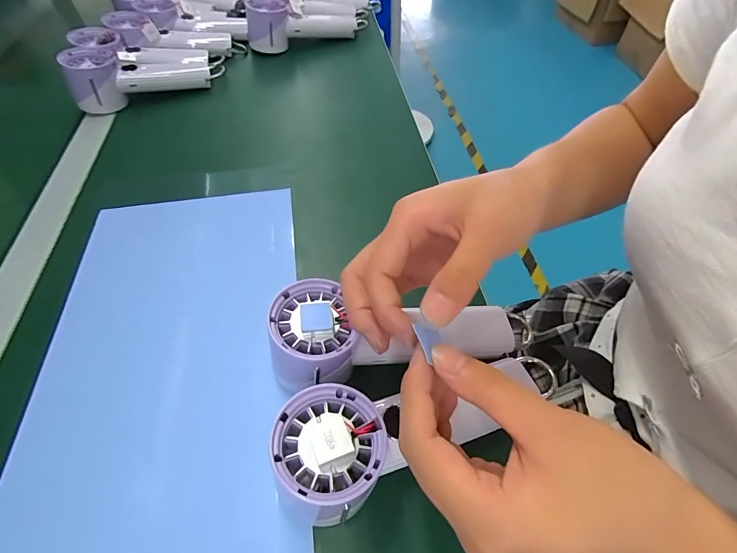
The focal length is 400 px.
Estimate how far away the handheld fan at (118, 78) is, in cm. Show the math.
Endpoints: (57, 63), (225, 72)
Physical size ≈ 23.0 cm
Size in the image = sqrt((225 - 57)^2 + (72 - 63)^2) = 168 px
Distance = focal length * physical size / size in the image = 400 * 23.0 / 168 = 54.8 cm
